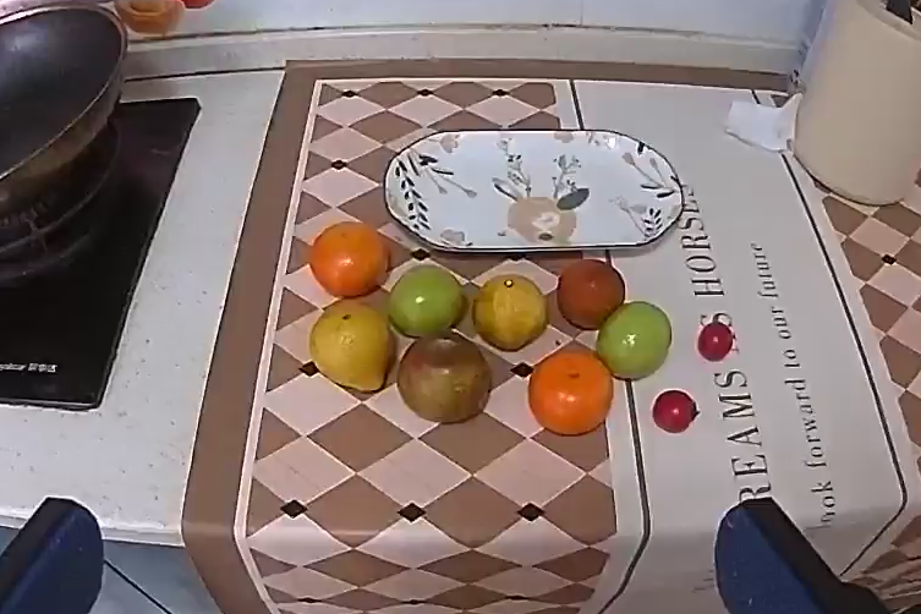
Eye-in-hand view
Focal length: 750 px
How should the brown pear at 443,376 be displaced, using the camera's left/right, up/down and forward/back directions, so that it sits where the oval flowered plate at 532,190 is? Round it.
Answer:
right: 9 cm, up: 15 cm, forward: 17 cm
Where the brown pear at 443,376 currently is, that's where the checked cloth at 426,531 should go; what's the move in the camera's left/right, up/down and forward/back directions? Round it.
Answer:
right: 1 cm, up: 10 cm, forward: 2 cm
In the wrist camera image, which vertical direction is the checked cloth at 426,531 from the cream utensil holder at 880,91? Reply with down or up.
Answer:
down
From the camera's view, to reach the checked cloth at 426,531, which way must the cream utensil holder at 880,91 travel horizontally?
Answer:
left
